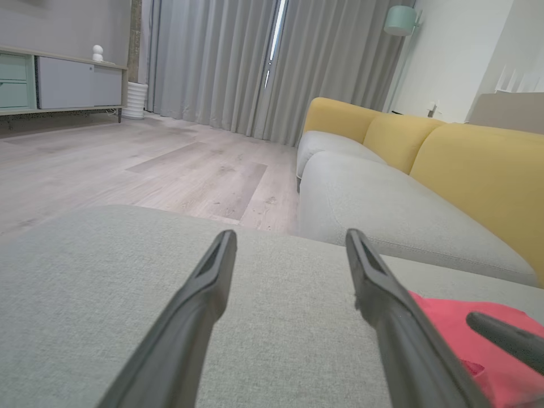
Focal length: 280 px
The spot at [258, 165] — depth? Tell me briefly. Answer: It's about 2.36 m away.
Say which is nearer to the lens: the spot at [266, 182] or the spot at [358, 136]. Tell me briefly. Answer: The spot at [266, 182] is nearer the lens.
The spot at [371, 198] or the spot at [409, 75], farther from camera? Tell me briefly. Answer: The spot at [409, 75], by depth.
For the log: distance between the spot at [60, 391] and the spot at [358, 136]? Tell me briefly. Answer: Just about 2.82 m.
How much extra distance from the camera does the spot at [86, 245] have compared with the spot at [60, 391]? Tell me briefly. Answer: It's 0.15 m deeper.
